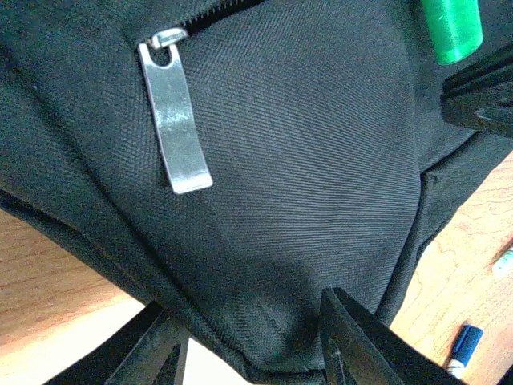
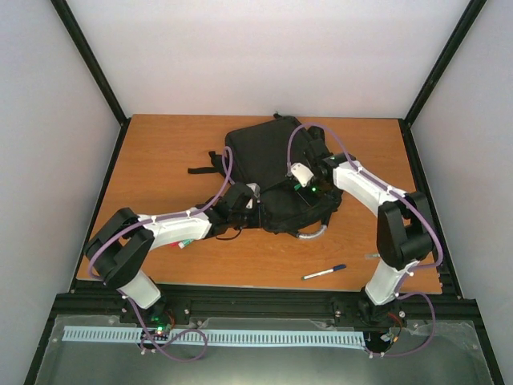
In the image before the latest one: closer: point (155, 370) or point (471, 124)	point (155, 370)
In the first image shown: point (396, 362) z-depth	0.06 metres
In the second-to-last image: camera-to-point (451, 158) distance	0.17 metres
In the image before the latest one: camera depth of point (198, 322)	0.09 metres
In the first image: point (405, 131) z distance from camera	0.13 metres
